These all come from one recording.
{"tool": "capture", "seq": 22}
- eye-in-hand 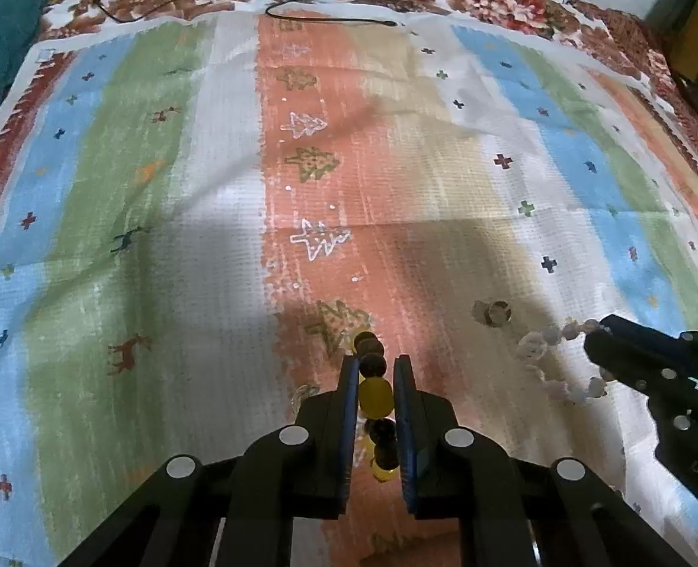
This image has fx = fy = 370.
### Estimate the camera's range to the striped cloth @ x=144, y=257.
The striped cloth @ x=144, y=257 appears at a camera distance of 21.9 centimetres.

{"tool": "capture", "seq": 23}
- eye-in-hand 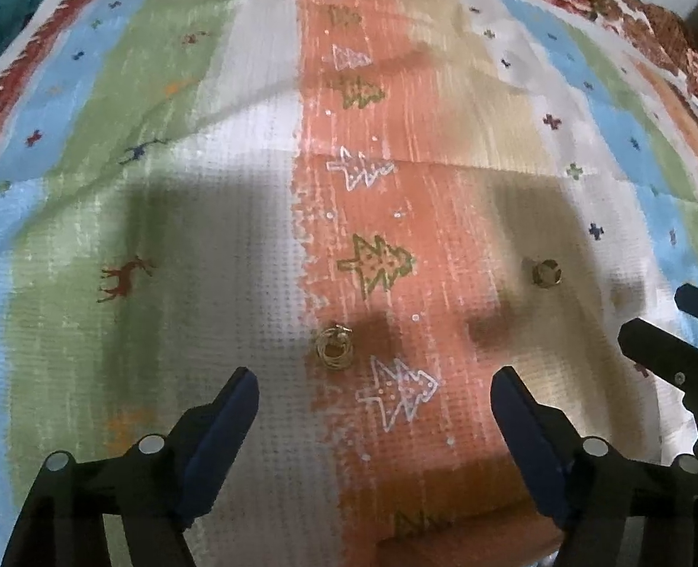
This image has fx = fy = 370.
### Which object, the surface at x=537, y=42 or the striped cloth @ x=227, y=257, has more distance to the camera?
Of the surface at x=537, y=42 and the striped cloth @ x=227, y=257, the one sitting further away is the surface at x=537, y=42.

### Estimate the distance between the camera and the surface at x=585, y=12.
The picture puts the surface at x=585, y=12 at a depth of 48.8 centimetres.

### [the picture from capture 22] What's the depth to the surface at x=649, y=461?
Looking through the camera, the surface at x=649, y=461 is about 19.9 centimetres away.

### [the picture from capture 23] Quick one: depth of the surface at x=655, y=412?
The distance from the camera to the surface at x=655, y=412 is 18.2 centimetres.

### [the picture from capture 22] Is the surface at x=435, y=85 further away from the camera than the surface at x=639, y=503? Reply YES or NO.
YES.

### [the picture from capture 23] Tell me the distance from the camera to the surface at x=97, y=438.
The picture puts the surface at x=97, y=438 at a depth of 13.7 centimetres.

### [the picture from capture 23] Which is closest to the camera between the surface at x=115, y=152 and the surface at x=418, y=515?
Between the surface at x=115, y=152 and the surface at x=418, y=515, the one closer to the camera is the surface at x=418, y=515.

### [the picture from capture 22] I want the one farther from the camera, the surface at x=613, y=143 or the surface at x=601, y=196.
Ranking the surface at x=613, y=143 and the surface at x=601, y=196 by depth, the farther comes out as the surface at x=613, y=143.

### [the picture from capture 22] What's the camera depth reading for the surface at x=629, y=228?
The surface at x=629, y=228 is at a depth of 32.4 centimetres.

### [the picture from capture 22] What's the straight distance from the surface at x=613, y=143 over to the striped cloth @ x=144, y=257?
Measured point to point, the surface at x=613, y=143 and the striped cloth @ x=144, y=257 are 59.6 centimetres apart.

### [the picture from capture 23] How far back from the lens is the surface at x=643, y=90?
From where the picture was taken, the surface at x=643, y=90 is about 41.0 centimetres away.

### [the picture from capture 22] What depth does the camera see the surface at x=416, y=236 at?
The range from the camera to the surface at x=416, y=236 is 27.4 centimetres.

